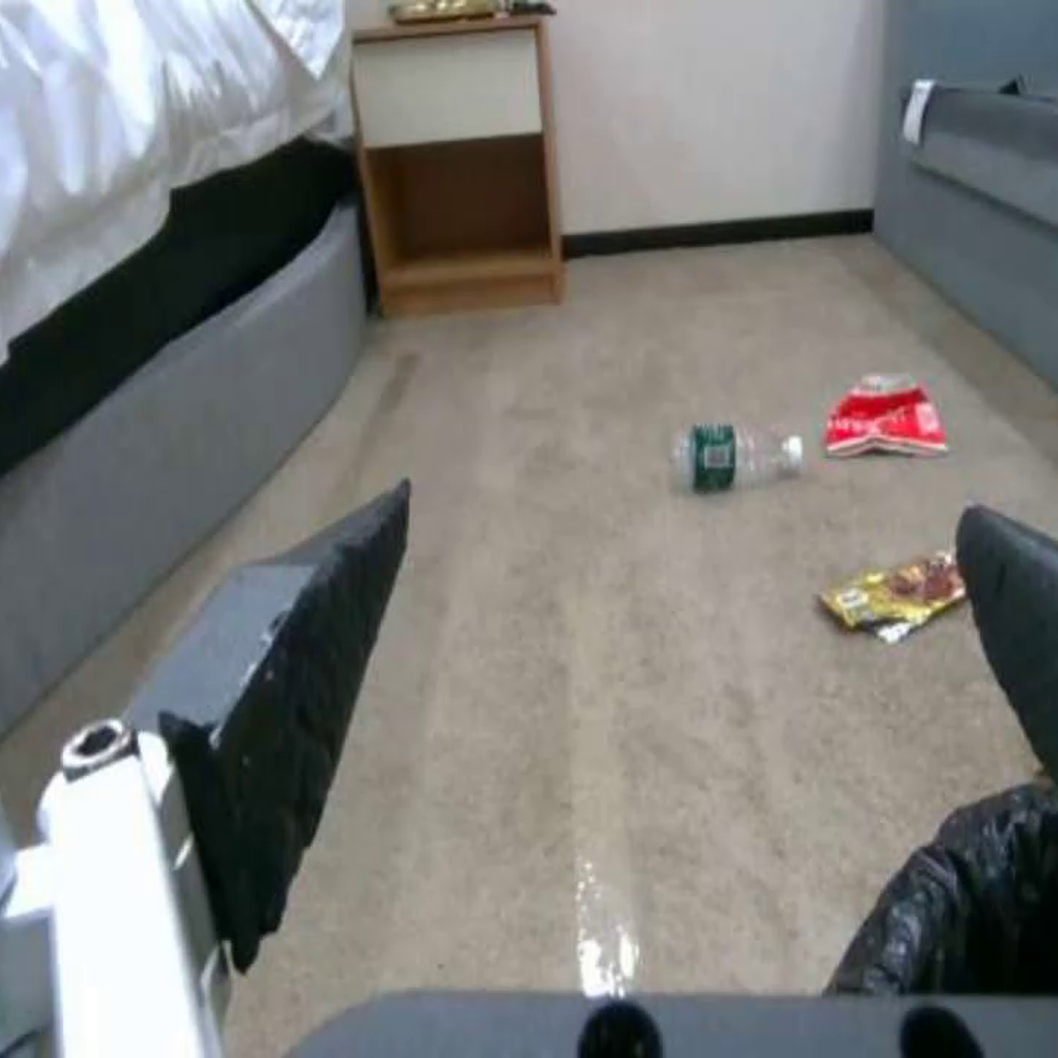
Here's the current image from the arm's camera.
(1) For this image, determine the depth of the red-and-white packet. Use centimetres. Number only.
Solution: 103.3
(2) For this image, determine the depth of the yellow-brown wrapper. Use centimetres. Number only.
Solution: 76.5
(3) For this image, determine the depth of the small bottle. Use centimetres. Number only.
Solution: 95.1
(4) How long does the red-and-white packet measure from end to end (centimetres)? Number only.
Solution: 15.6
